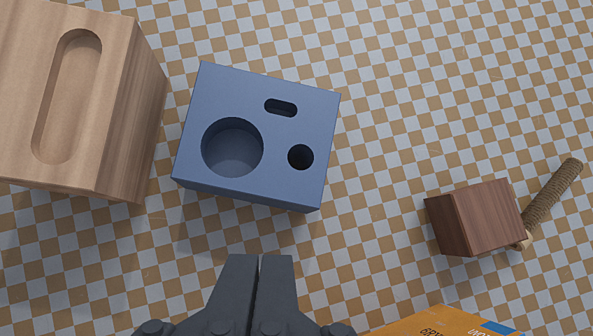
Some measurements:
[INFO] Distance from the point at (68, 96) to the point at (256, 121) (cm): 7 centimetres
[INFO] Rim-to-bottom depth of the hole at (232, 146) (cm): 2 centimetres
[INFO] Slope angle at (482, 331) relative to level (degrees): 90 deg
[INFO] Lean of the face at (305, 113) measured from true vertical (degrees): 90 deg
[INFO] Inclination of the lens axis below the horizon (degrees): 78 deg
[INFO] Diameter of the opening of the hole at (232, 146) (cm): 3 centimetres
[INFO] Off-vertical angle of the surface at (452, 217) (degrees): 0 deg
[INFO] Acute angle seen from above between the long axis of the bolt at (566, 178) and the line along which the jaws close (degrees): 46 deg
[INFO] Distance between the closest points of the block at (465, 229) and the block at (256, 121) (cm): 6 centimetres
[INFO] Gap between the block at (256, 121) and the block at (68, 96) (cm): 2 centimetres
